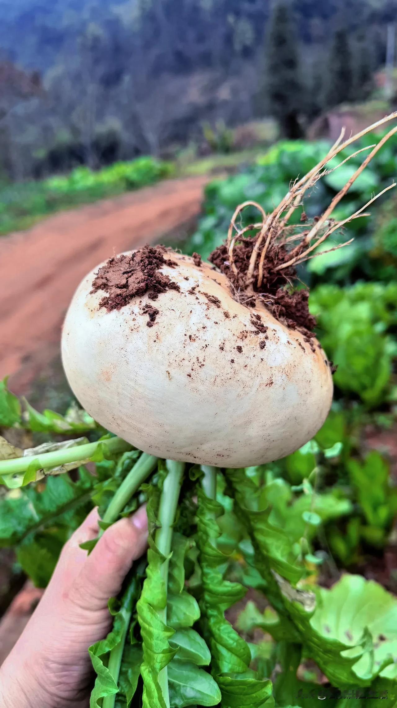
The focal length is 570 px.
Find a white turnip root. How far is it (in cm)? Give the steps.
Position in the image: (196, 372)
Opposite edges: (64, 335), (327, 410)
Size in the image = √((327 − 64)² + (410 − 335)²) = 273 px
Actual size ≈ 13.3 cm
Depth = focal length × actual size ÷ size in the image = 570 × 13.3 ÷ 273 = 27.8 cm
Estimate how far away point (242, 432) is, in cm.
27.7
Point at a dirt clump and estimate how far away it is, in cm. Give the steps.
Position in the image: (269, 285)
Opposite edges: (222, 244), (314, 326)
Size in the image = √((314 − 222)² + (326 − 244)²) = 123 px
Actual size ≈ 7.0 cm
Depth = focal length × actual size ÷ size in the image = 570 × 7.0 ÷ 123 = 32.4 cm
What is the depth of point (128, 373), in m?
0.27
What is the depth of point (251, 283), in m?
0.32
